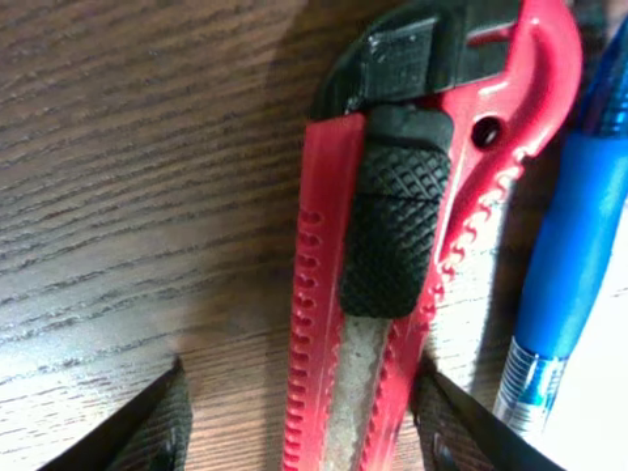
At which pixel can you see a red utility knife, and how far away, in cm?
(368, 196), 6.4 cm

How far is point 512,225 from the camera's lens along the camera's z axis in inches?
3.17

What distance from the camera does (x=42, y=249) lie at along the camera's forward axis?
0.08 meters

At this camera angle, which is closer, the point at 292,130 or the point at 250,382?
the point at 292,130

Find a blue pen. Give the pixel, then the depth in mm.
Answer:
[577,223], 70 mm

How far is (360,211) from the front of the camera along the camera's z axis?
6.5cm

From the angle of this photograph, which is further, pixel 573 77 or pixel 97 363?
pixel 97 363

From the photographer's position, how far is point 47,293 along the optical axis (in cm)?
8.7

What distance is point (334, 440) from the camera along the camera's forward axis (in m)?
0.09

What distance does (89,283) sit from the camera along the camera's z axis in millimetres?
86

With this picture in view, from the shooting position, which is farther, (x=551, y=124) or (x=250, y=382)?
(x=250, y=382)

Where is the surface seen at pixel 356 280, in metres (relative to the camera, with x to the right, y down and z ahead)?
(0.007, 0.007, 0.070)

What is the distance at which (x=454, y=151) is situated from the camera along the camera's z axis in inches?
2.57

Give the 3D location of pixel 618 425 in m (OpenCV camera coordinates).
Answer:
(0.074, 0.046, 0.103)

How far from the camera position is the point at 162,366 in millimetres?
95

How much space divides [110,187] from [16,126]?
0.02 meters

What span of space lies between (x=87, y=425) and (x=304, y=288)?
0.07m

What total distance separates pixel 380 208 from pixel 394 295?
16 millimetres
